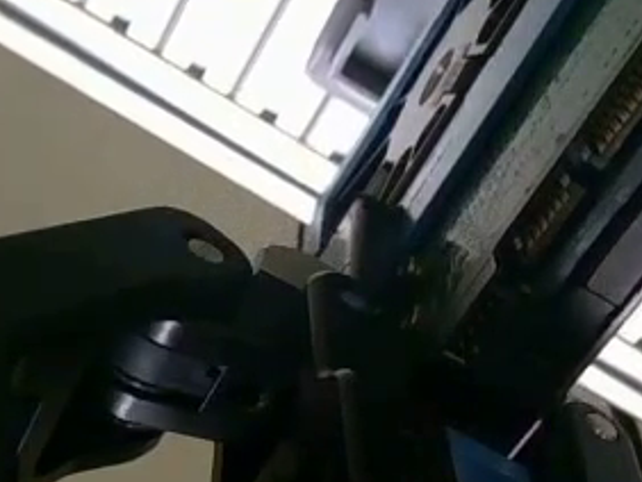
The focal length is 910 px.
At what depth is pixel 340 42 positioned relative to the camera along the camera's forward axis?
0.437m

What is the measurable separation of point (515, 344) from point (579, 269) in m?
0.014

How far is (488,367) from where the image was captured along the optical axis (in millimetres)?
123

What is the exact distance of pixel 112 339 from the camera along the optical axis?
4.02 inches

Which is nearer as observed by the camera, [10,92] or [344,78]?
[344,78]

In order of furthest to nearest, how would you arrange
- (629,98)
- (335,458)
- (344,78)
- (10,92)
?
(10,92)
(344,78)
(629,98)
(335,458)

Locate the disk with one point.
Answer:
(588, 82)

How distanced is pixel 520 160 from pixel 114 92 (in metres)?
0.370

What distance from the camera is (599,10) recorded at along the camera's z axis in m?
0.130

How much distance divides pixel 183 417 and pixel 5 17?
39.9cm

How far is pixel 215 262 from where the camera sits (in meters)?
0.114

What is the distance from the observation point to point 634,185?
0.115m

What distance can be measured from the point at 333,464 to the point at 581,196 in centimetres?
5.3

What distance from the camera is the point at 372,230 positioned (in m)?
0.155

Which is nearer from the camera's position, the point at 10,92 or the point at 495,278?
the point at 495,278

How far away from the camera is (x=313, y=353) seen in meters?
0.116

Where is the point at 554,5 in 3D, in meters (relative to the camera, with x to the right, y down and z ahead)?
(0.036, -0.036, 0.141)

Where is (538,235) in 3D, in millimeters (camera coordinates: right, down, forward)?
(29, -1, 121)
